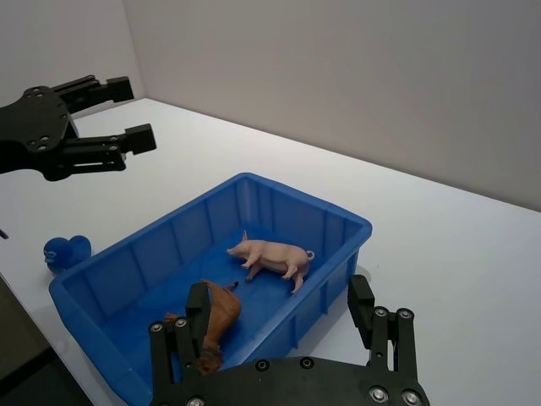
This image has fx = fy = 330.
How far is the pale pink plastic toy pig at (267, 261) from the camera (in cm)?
37.4
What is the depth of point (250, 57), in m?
0.63
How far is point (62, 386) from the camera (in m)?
0.90
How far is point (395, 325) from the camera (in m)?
0.15
